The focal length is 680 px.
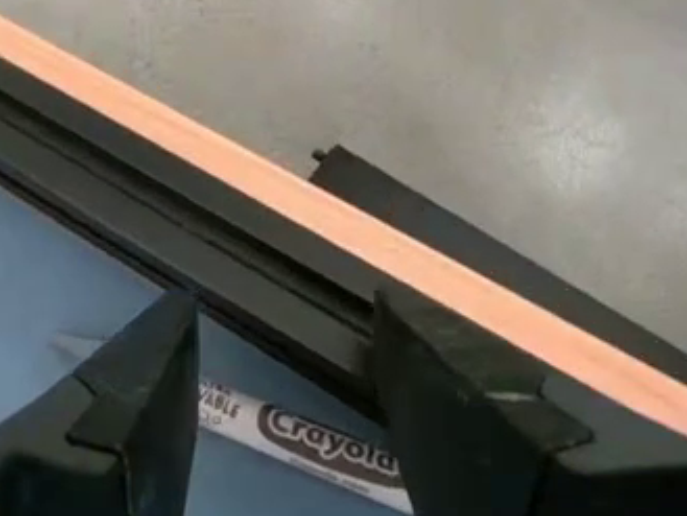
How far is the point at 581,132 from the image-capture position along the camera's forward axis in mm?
1156

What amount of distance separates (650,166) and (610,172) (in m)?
0.06

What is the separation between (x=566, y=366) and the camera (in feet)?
0.40

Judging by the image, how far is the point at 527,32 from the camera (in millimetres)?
1220

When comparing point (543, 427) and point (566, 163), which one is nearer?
point (543, 427)

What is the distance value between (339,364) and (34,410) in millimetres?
65

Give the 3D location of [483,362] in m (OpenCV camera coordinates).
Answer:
(0.016, 0.012, 0.084)

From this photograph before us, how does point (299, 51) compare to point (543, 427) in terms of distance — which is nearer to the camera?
point (543, 427)

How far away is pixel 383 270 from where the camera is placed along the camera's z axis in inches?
4.94

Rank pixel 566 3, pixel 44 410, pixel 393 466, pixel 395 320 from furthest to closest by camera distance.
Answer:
pixel 566 3 → pixel 393 466 → pixel 395 320 → pixel 44 410

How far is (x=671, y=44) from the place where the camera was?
1.24 meters

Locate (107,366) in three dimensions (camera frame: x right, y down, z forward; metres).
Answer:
(-0.026, 0.012, 0.073)

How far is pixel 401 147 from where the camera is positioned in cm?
111.2

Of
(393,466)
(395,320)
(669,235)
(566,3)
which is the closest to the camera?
(395,320)

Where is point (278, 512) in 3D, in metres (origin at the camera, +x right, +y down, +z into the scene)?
(-0.012, 0.045, 0.124)

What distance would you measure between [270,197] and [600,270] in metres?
1.02

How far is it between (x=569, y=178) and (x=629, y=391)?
105.0cm

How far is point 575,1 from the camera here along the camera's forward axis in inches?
49.45

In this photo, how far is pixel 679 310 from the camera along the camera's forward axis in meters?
1.07

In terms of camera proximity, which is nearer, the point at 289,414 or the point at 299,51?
the point at 289,414

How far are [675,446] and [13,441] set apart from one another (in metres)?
0.06

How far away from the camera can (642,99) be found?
3.910ft

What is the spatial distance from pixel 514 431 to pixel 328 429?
0.197 ft
